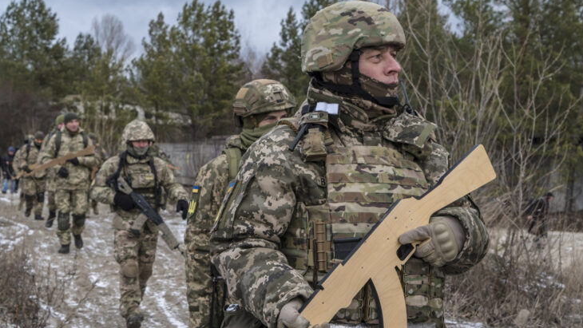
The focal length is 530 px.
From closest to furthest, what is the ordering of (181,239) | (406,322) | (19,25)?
1. (406,322)
2. (181,239)
3. (19,25)

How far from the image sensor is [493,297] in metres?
5.19

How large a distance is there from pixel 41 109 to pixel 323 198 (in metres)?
29.6

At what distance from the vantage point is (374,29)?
6.39 feet

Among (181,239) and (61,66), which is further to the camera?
(61,66)

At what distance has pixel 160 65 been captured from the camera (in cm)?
1970

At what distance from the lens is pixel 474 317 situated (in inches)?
200

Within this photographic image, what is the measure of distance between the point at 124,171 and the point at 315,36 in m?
4.03

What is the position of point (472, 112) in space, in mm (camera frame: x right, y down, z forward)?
(2020, -580, 5937)

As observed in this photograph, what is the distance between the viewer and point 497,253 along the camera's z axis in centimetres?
530

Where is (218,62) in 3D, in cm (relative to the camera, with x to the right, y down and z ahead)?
(-268, -372, 1955)

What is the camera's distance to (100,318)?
5508 mm

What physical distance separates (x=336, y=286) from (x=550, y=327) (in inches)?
155

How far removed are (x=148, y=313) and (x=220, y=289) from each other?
2929 millimetres

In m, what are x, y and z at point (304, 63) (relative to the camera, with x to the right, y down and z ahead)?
(0.05, -0.39, 2.06)

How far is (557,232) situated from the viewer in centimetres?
535

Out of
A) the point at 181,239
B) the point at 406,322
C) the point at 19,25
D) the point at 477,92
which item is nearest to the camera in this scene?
the point at 406,322

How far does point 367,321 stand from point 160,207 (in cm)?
423

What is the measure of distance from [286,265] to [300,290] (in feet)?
0.46

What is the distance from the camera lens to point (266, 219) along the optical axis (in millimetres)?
1785

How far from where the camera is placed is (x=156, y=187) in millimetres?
5616

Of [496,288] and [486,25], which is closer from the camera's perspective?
[496,288]

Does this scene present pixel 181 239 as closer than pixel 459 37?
Yes
